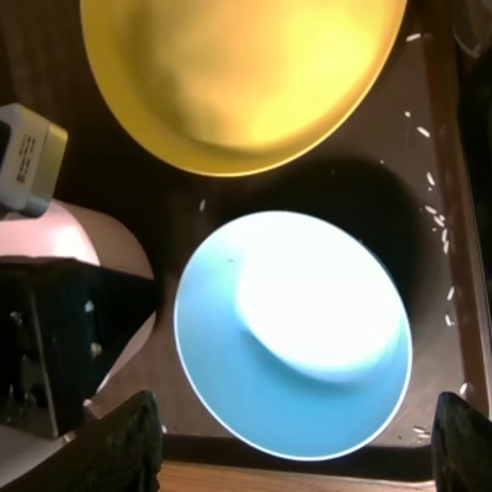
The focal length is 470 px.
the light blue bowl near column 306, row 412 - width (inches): 5
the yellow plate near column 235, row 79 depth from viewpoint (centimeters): 26
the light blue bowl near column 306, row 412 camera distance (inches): 10
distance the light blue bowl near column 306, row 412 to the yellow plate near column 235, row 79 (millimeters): 183
